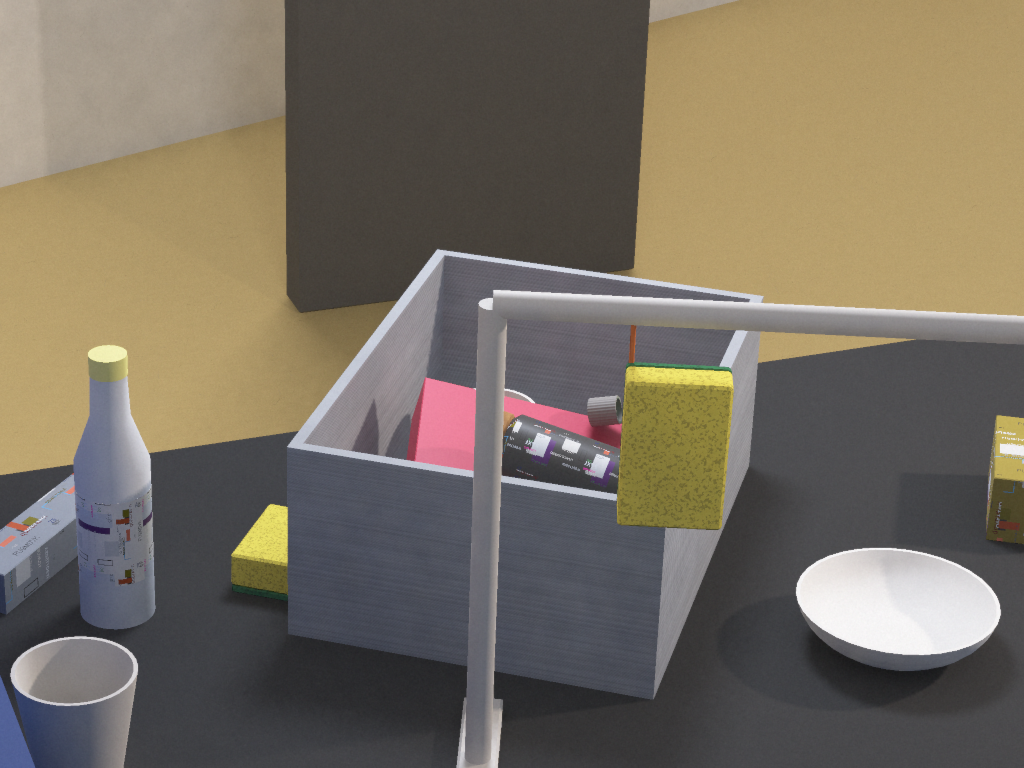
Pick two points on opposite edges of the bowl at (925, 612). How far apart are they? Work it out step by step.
Actual size ≈ 16.0 cm
Edge pixels: (797, 598), (998, 620)
Size in the image = √((998 - 797)² + (620 - 598)²) = 202 px
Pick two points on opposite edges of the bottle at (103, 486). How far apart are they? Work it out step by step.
Actual size ≈ 5.9 cm
Edge pixels: (74, 488), (150, 485)
Size in the image = √((150 - 74)² + (488 - 485)²) = 76 px
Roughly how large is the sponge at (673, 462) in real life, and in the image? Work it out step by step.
Actual size ≈ 11.5 cm
Edge pixels: (669, 527), (680, 364)
Size in the image = √((680 - 669)² + (527 - 364)²) = 163 px
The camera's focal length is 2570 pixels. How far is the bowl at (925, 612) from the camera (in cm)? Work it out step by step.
Distance from the camera = focal length × actual size / size in the image = 2570 × 16.0 / 202 = 203.6 cm
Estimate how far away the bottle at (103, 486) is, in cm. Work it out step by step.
Distance from the camera = focal length × actual size / size in the image = 2570 × 5.9 / 76 = 199.5 cm
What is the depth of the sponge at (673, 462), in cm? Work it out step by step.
Distance from the camera = focal length × actual size / size in the image = 2570 × 11.5 / 163 = 181.3 cm
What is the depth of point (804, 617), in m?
2.048
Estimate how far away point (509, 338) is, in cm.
233.9
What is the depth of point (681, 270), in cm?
453.9
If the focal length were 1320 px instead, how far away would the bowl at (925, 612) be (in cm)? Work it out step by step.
Distance from the camera = focal length × actual size / size in the image = 1320 × 16.0 / 202 = 104.6 cm
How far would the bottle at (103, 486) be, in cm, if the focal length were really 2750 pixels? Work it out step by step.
Distance from the camera = focal length × actual size / size in the image = 2750 × 5.9 / 76 = 213.5 cm
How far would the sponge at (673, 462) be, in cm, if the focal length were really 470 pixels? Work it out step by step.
Distance from the camera = focal length × actual size / size in the image = 470 × 11.5 / 163 = 33.2 cm
